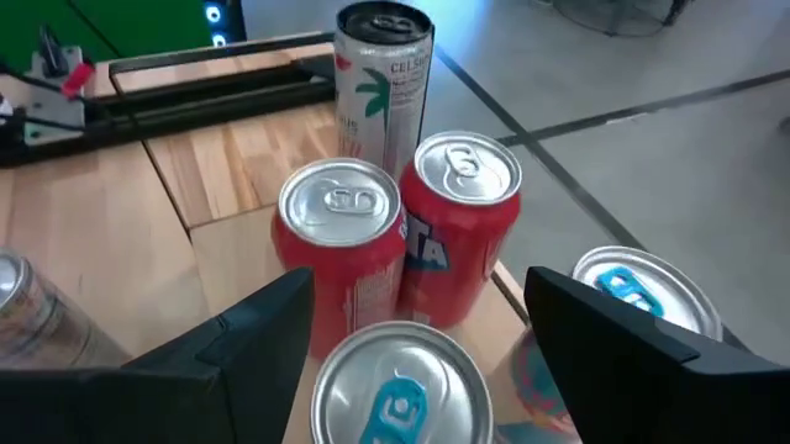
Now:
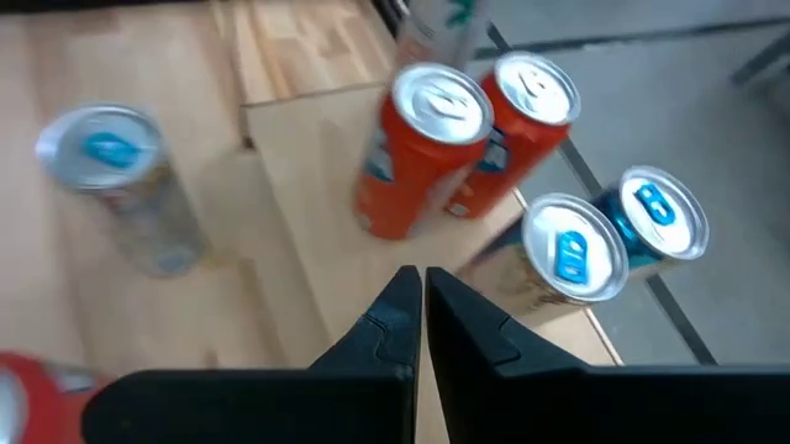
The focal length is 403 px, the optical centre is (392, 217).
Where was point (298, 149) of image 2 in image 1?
[242, 267]
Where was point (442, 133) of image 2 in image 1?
[337, 236]
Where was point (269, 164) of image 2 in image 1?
[208, 287]
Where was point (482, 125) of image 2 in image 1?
[388, 217]
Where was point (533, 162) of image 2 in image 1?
[484, 253]
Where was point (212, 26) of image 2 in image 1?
[187, 154]
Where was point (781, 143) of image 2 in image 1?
out of view
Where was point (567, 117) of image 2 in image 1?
[506, 195]
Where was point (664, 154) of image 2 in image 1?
[723, 216]
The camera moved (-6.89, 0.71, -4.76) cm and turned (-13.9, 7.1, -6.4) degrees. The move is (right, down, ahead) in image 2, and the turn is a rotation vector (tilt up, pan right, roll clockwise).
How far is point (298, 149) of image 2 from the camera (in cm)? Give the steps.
In image 1: (242, 267)
Lens distortion: small
Without the rotation = (242, 267) rotated by (13.9, -7.1, 6.4) degrees = (182, 148)
Disparity in x = 182 − 298 = -116 px
Pixels from centre = 182 − 392 = -210 px
Depth = (focal length × move right − pixels from centre × move ahead) / disparity = (403 × (-6.89) − (-210) × (-4.76)) / (-116) = (-2776.67 − 999.6) / (-116) = -3776.27 / (-116) = 32.6 cm
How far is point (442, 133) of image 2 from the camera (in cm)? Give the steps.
In image 1: (337, 236)
Lens distortion: small
Without the rotation = (337, 236) rotated by (13.9, -7.1, 6.4) degrees = (287, 127)
Disparity in x = 287 − 442 = -155 px
Pixels from centre = 287 − 392 = -105 px
Depth = (focal length × move right − pixels from centre × move ahead) / disparity = (403 × (-6.89) − (-105) × (-4.76)) / (-155) = (-2776.67 − 499.8) / (-155) = -3276.47 / (-155) = 21.1 cm
